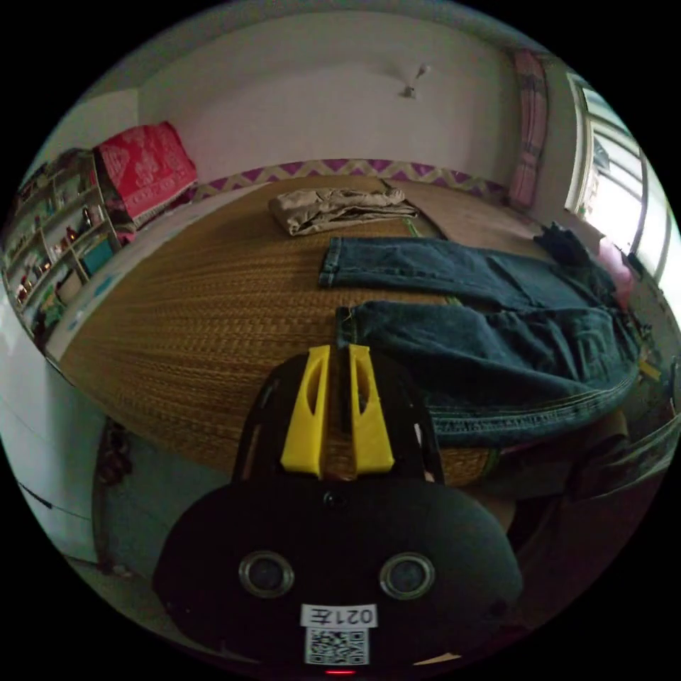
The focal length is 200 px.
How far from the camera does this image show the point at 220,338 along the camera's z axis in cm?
19.8

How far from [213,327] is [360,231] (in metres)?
0.32

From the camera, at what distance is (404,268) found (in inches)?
10.28

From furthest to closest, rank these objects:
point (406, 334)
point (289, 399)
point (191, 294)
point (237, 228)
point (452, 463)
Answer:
point (237, 228) > point (191, 294) > point (406, 334) > point (452, 463) > point (289, 399)

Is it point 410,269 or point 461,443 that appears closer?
point 461,443

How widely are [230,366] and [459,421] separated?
0.684 ft

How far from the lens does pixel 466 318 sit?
0.20 metres

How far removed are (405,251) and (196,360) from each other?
1.063 feet

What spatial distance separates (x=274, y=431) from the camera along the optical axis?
71 millimetres

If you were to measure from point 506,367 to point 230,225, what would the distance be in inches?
27.67

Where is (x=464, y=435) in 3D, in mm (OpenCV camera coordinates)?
(93, 68, 131)

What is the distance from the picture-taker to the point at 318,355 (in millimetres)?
111

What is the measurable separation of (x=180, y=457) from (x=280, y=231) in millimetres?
435

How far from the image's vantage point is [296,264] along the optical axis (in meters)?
0.29

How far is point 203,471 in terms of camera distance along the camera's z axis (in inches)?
4.58

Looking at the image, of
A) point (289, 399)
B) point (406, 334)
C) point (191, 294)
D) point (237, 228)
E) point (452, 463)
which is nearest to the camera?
point (289, 399)

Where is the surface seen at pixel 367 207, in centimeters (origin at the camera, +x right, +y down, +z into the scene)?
(5.1, -31.3, 38.4)

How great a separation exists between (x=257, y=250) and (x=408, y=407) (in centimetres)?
38.0

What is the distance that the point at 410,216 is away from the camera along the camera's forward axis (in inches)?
16.89

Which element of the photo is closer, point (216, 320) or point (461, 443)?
point (461, 443)

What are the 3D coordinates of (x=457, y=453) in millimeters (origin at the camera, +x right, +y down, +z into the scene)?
(87, 81, 128)

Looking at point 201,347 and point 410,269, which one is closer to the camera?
point 201,347

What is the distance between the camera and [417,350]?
0.568ft
